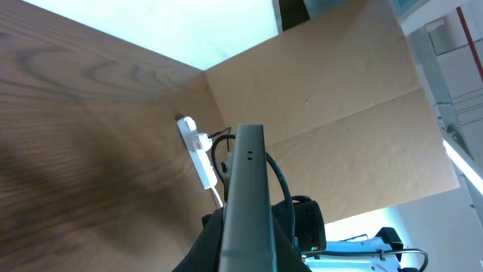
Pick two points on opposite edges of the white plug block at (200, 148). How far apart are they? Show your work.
Physical size ≈ 20.0 cm
Opposite edges: (187, 117), (215, 182)
Apparent size = √((215 - 187)² + (182 - 117)²) = 71 px
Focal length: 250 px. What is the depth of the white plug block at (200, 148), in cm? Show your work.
Depth = focal length × physical size / apparent size = 250 × 20.0 / 71 = 70.4 cm
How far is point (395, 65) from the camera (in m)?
0.901
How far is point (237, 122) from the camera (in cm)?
109.2
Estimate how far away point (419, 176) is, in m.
0.926
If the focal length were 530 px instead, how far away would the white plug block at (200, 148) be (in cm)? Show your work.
Depth = focal length × physical size / apparent size = 530 × 20.0 / 71 = 149.3 cm
